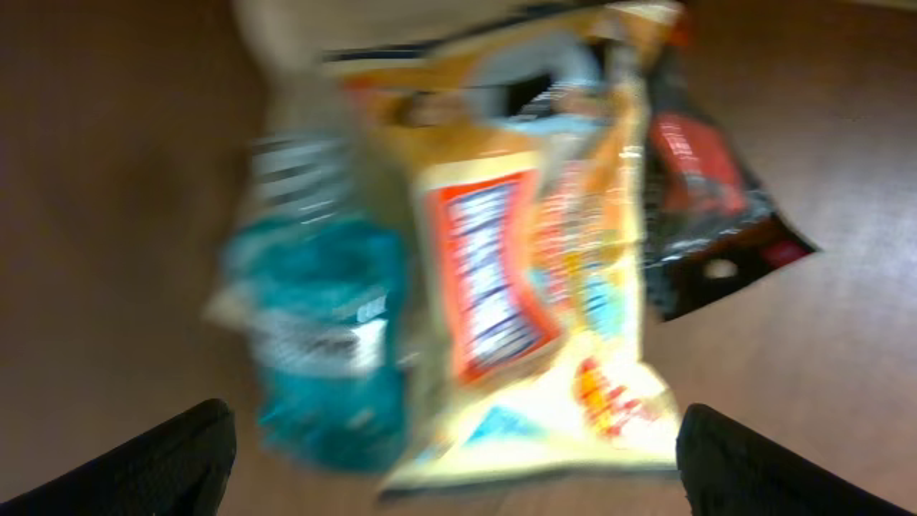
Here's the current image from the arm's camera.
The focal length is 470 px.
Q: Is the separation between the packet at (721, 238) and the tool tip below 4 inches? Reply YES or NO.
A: NO
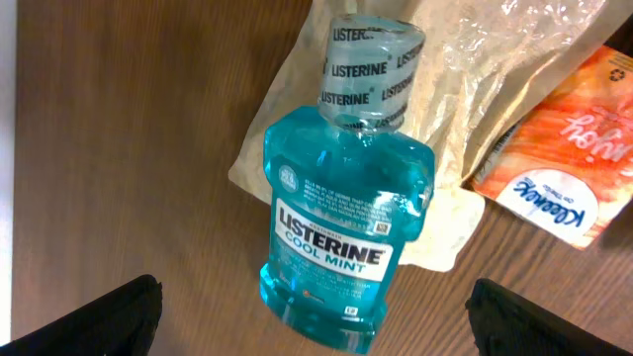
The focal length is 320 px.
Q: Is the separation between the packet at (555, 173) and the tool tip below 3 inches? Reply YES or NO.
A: NO
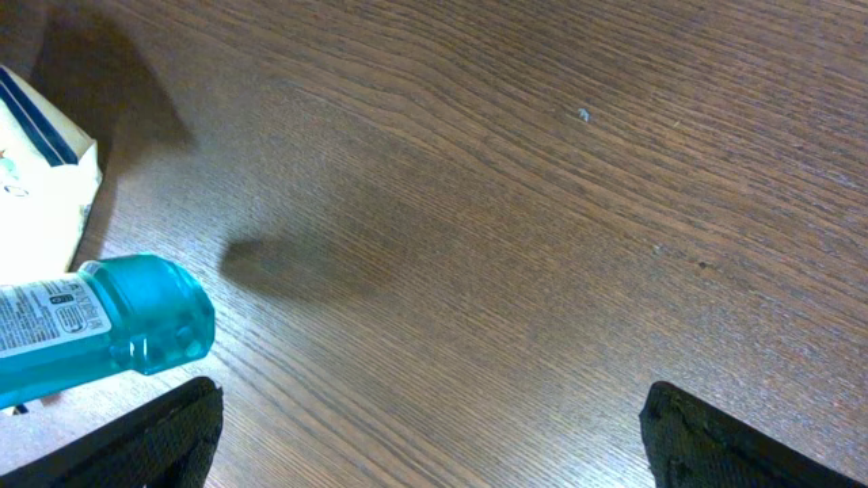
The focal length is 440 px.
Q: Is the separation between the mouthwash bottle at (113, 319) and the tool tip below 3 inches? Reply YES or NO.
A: NO
